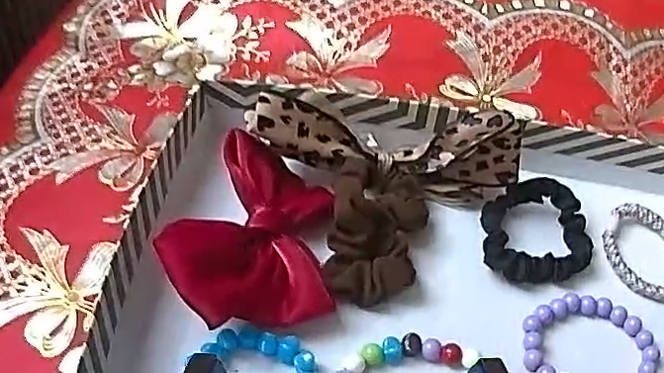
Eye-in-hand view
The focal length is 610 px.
Measure the width of the brown scrunchie from the image.
Answer:
3.7 centimetres
depth from camera for the leopard bow
Answer:
31.1 centimetres
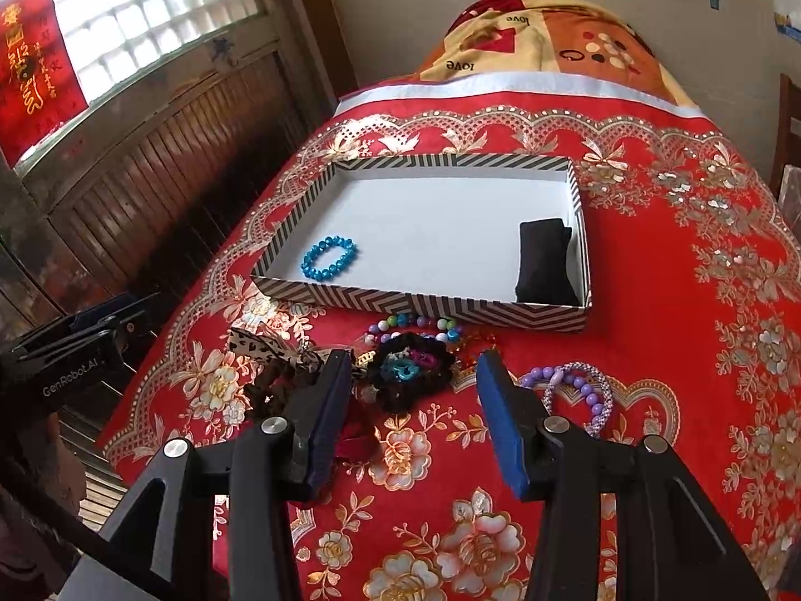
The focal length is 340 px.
Measure the width of the black scrunchie at [397, 396] from the image.
Answer:
6.2 centimetres
depth from camera for the shallow zigzag-striped box
Answer:
25.7 centimetres
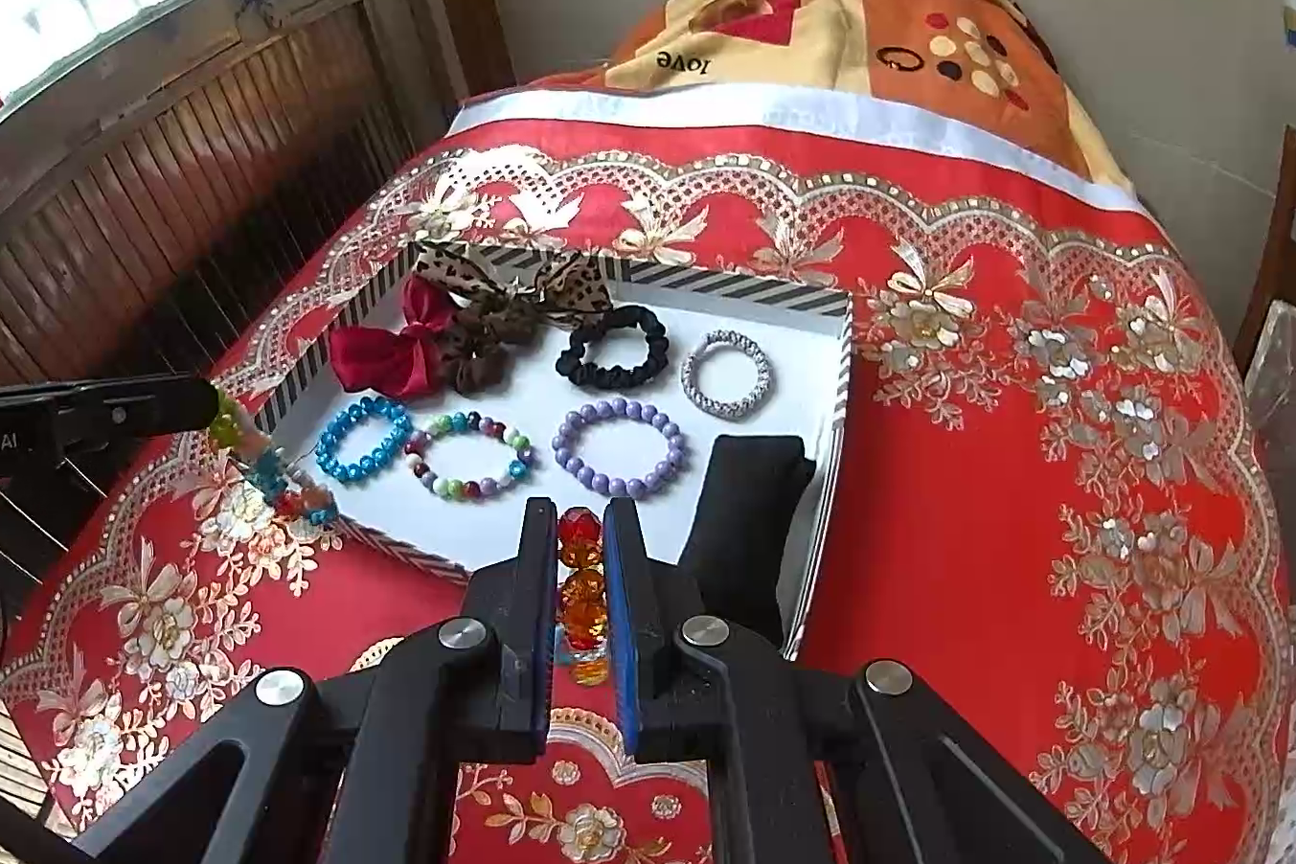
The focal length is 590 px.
depth from camera for the black scrunchie at [627, 316]
Answer:
37.2 centimetres
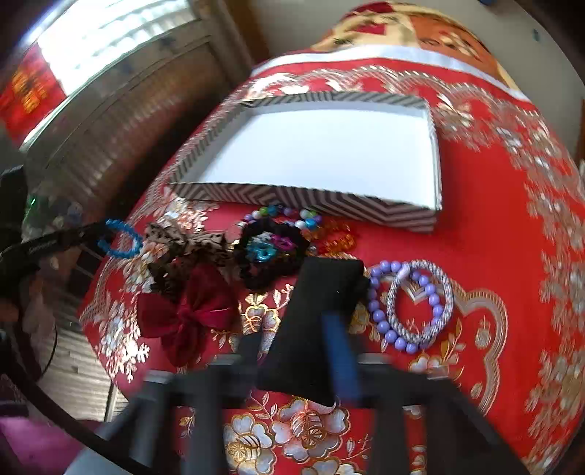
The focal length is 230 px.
depth from camera for the dark red velvet bow
Answer:
18.9 centimetres
